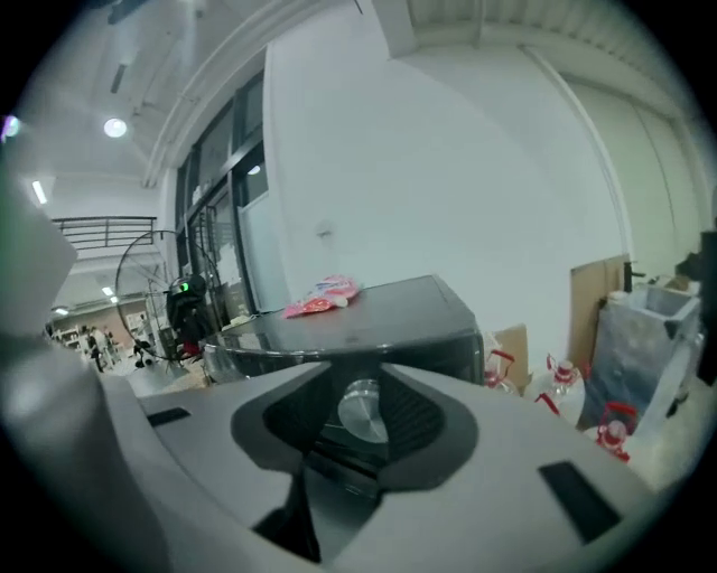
Operator: what depth is the point at (318,166) at
Robot: 92.5cm
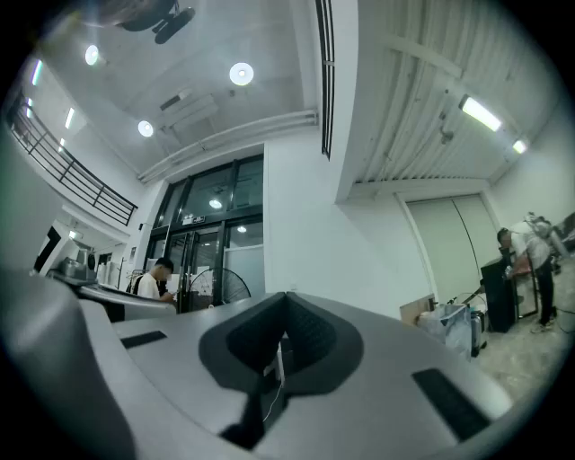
Operator: what depth is the point at (303,233) at
Robot: 192.9cm
